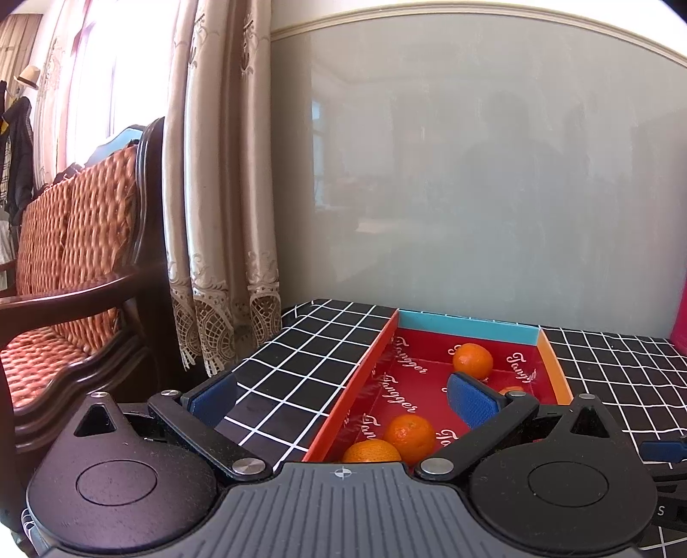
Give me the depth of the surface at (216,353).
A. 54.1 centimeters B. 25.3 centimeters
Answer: A
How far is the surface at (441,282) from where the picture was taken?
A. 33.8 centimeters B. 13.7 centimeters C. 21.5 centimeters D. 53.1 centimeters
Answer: D
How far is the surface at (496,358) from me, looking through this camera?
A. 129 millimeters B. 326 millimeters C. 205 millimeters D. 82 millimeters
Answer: B
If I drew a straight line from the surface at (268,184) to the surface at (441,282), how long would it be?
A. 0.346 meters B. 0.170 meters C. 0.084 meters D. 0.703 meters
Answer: A
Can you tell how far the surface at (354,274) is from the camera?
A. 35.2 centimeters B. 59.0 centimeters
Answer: B
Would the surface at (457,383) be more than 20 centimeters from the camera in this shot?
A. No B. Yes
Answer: A
